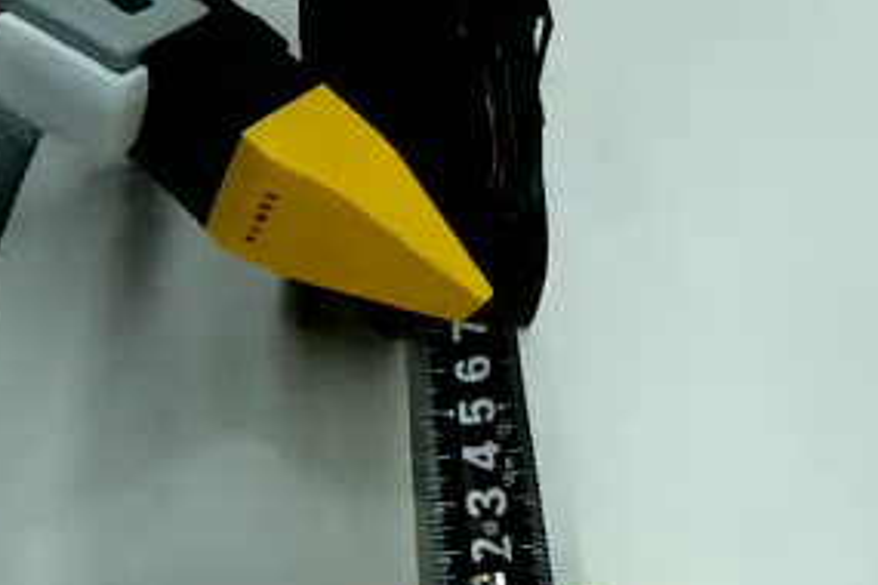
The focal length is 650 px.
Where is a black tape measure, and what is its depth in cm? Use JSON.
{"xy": [488, 577], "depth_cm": 10.7}
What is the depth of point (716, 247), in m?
0.165
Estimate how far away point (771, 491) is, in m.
0.133
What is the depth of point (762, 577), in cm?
12.3
